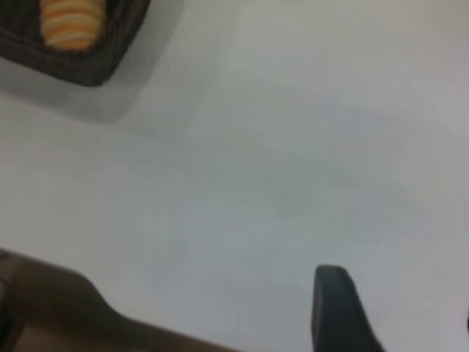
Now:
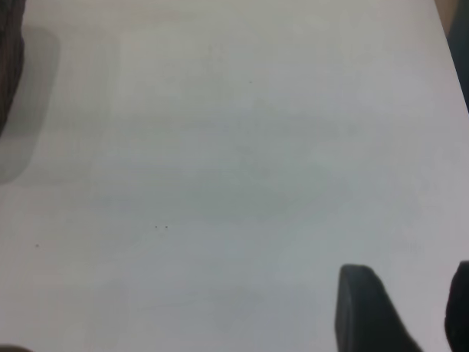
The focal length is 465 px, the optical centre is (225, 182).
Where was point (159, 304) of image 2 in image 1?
[217, 274]
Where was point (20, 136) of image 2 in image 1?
[128, 82]
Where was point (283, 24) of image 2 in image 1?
[406, 33]
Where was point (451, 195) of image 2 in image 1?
out of view
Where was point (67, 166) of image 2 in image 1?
[164, 121]
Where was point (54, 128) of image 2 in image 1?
[160, 83]
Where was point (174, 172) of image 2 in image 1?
[260, 153]
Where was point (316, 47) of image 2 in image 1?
[435, 64]
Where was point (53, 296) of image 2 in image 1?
[124, 237]
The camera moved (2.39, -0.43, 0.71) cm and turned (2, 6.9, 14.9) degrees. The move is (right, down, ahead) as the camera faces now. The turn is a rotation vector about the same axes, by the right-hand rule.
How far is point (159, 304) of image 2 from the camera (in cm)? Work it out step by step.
Same point in image 1: (217, 274)
Lens distortion: small
Corrected for the turn = (217, 274) rotated by (-2, -6.9, -14.9) degrees = (187, 298)
Parallax in x = 187 - 159 = 28 px
Pixels from centre = 187 - 225 = -38 px
Depth = (focal length * move right - pixels from centre * move ahead) / parallax = (465 * 2.39 - (-38) * 0.71) / 28 = (1111.35 - (-26.98)) / 28 = 1138.33 / 28 = 40.7 cm
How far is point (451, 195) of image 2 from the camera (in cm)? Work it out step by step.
Same point in image 1: out of view, so can't triangulate
Depth by eye ≈ 47.3 cm
